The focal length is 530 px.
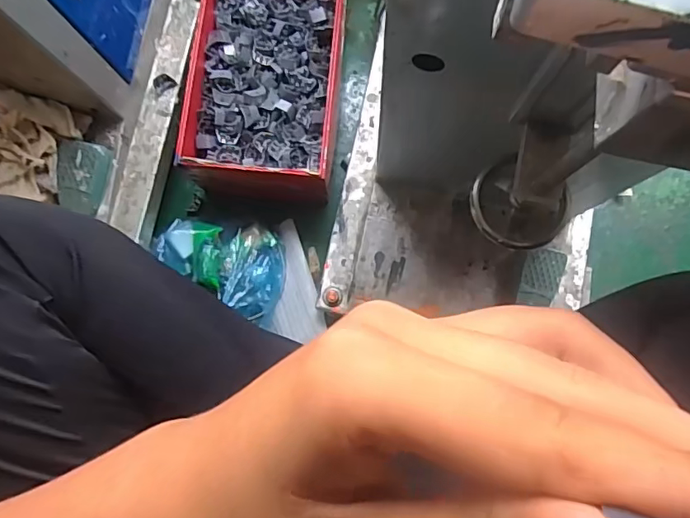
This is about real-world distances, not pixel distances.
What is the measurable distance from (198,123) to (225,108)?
5.2 cm

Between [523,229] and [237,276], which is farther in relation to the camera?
[237,276]

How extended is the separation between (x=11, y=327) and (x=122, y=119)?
2.264 ft

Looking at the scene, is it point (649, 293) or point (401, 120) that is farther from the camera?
point (401, 120)

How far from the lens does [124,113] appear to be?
0.881m

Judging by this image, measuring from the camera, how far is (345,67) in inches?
38.30

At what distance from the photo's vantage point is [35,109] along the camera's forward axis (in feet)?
2.702

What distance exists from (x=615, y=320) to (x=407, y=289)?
1.518 ft

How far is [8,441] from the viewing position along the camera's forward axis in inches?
10.58

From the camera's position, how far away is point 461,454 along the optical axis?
0.335 feet

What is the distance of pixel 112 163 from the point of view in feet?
2.873

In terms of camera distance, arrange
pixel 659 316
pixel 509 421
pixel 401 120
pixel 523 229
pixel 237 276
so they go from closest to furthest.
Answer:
pixel 509 421
pixel 659 316
pixel 523 229
pixel 401 120
pixel 237 276

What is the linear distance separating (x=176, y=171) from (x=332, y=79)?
0.325 metres

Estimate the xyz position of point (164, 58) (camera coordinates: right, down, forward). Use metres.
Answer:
(-0.316, -0.354, 0.935)

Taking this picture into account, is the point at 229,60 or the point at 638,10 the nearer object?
the point at 638,10

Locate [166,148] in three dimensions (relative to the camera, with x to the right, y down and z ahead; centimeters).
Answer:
(-30.2, -19.1, 91.4)

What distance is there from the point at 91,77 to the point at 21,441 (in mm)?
643

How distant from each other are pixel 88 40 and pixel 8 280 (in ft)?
1.916

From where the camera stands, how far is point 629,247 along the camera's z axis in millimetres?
956

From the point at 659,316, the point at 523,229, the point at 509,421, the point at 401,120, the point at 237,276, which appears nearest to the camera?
the point at 509,421

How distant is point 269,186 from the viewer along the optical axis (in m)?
0.979

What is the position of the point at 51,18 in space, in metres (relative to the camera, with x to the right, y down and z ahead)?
(-0.358, -0.296, 0.658)

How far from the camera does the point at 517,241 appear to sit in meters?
0.504
